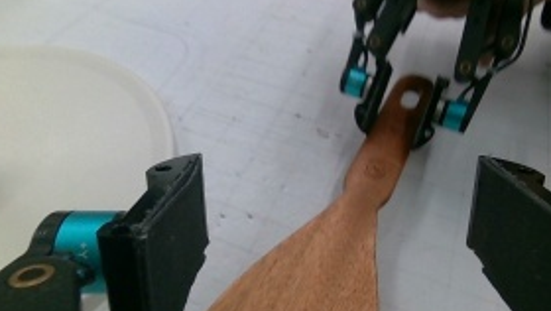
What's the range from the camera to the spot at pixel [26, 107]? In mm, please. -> Looks like 256 mm.
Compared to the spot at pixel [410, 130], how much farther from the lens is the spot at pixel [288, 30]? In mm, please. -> Estimated 103 mm.
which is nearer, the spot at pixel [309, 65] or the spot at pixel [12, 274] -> It's the spot at pixel [12, 274].
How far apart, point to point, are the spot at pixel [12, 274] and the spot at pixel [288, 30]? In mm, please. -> That's roughly 297 mm.
